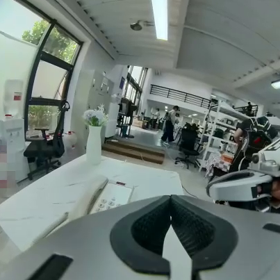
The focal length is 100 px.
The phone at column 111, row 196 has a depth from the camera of 36 centimetres.
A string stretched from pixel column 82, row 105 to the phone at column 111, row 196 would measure 234 centimetres.
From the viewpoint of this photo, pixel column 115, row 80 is 356 centimetres away.
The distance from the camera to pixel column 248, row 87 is 189 centimetres.
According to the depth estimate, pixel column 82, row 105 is 219 centimetres from the camera.
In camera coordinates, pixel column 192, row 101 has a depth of 408 centimetres.
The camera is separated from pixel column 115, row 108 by 338 centimetres.
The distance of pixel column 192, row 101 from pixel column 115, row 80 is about 326 centimetres.
